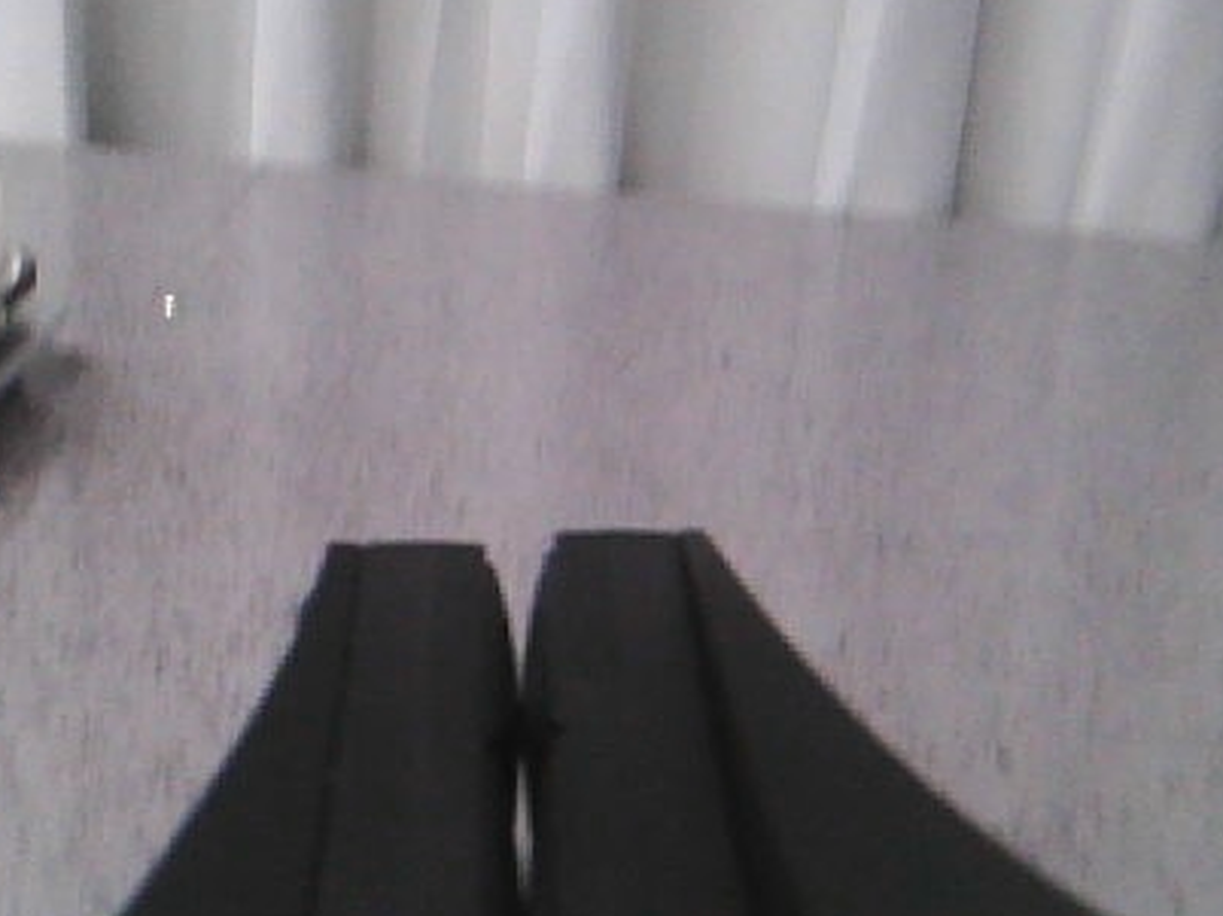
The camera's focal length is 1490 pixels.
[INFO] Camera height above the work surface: 19 cm.
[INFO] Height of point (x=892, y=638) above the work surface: 0 cm.
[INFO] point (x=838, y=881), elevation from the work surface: 14 cm.
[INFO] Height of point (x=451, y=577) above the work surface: 13 cm.
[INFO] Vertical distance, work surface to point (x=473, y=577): 14 cm.
